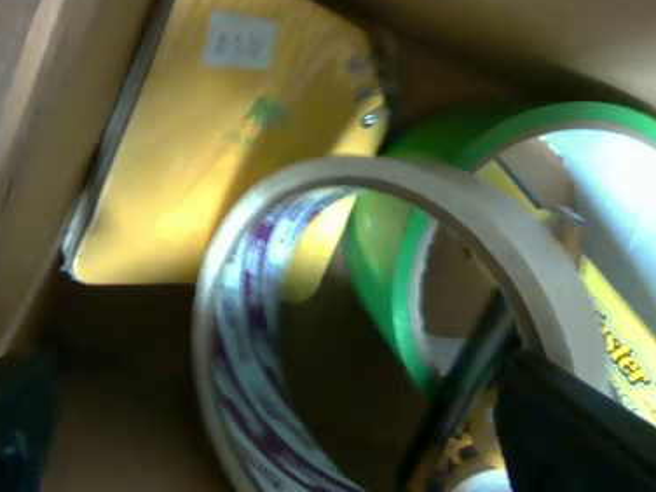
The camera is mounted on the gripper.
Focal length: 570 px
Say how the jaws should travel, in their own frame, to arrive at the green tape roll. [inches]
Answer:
right: 1.9 in, up: 0.7 in and forward: 2.4 in
